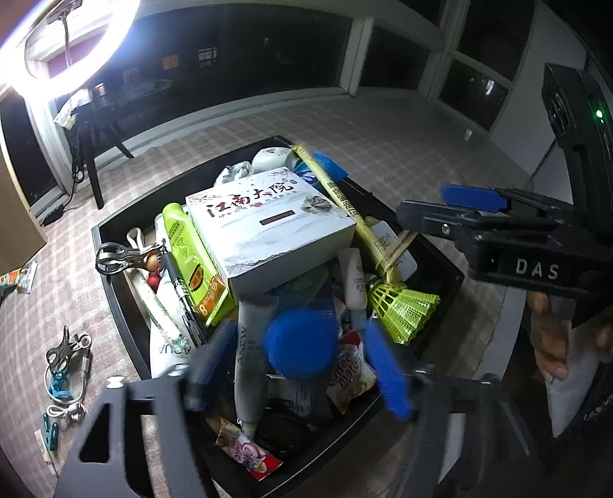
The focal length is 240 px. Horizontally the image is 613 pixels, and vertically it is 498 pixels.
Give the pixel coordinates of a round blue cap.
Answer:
(301, 343)

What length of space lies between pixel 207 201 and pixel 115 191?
26.8 cm

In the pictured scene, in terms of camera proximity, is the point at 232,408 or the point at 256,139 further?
the point at 256,139

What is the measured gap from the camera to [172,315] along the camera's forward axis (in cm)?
16.2

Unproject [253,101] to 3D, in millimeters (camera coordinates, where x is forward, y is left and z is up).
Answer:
(496, 131, 402)

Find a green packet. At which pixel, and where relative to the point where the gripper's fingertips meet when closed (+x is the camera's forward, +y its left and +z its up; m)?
[192, 261], offset (0.053, 0.094, 0.032)

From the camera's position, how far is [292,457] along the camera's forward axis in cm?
14.2

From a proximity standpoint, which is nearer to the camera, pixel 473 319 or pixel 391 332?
pixel 391 332

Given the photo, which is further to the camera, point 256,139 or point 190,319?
point 256,139

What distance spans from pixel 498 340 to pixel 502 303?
0.223ft

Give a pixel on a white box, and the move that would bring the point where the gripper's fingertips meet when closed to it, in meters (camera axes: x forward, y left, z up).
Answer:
[268,226], offset (0.050, 0.027, 0.059)

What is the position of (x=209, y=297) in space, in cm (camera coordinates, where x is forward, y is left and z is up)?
(16.6, 7.1, -3.0)

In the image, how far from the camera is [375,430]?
169mm

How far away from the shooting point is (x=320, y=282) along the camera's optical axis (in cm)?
19.4

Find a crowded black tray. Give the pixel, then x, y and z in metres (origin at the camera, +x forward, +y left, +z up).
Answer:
(184, 184), at (0.273, 0.159, 0.098)

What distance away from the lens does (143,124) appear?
36.8 centimetres

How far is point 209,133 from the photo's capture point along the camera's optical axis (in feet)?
1.361

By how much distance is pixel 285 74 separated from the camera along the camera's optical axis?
1.666ft

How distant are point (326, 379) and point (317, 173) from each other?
220 millimetres

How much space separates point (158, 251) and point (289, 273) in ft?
0.457

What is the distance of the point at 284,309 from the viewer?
6.75 inches
